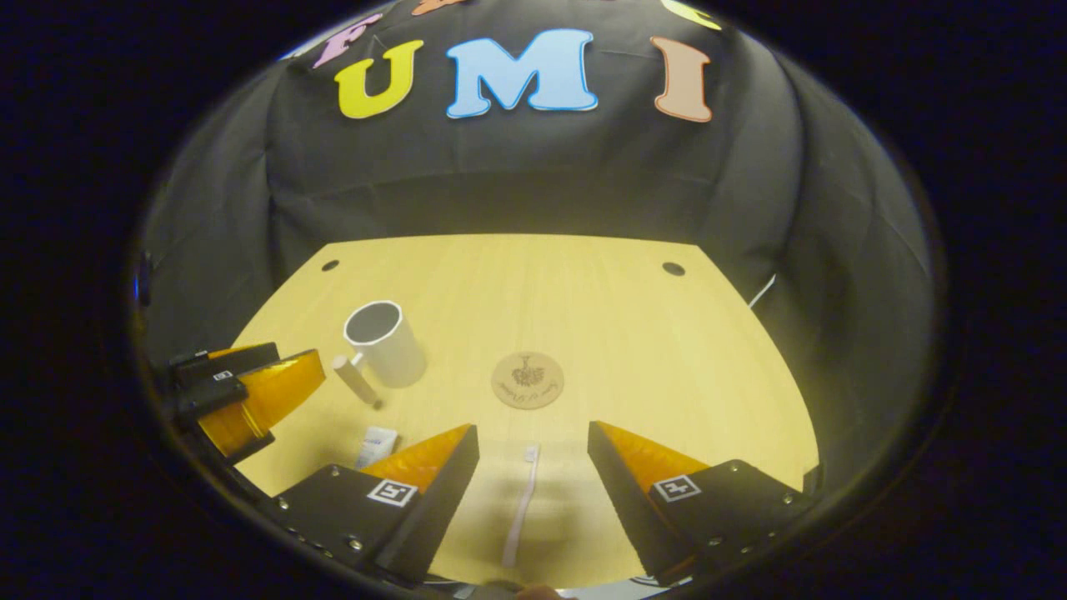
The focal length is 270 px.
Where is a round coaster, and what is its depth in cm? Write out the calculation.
Location: (528, 373)
Opposite edges: (491, 380), (563, 380)
Size in the image = 563 - 491 = 72 px
True size ≈ 8.4 cm
Distance from the camera = focal length * true size / size in the image = 270 * 8.4 / 72 = 31.5 cm
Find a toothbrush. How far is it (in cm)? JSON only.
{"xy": [531, 448], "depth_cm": 23.5}
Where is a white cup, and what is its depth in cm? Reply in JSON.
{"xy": [402, 365], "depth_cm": 26.4}
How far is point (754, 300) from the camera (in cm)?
60.3
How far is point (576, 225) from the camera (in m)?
0.63
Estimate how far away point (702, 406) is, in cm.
26.1
